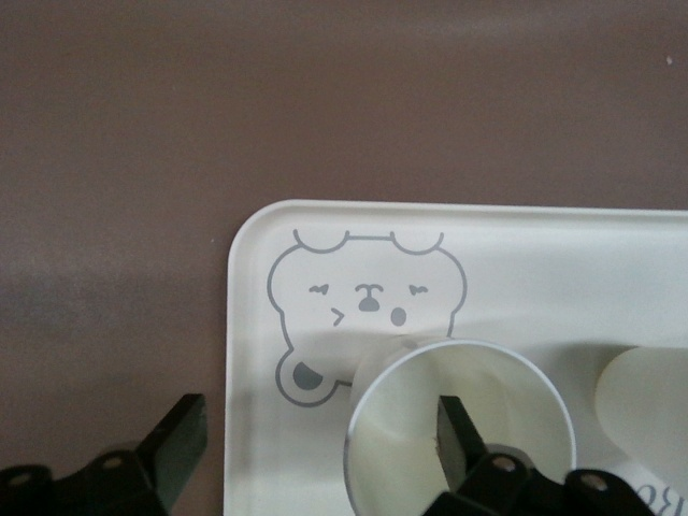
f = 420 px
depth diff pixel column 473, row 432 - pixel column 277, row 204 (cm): -8.3
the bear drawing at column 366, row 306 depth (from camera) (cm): 21.6
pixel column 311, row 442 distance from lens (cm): 21.1
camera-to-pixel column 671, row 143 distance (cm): 23.5
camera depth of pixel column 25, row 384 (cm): 20.4
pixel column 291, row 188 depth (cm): 21.8
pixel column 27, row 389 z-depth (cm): 20.4
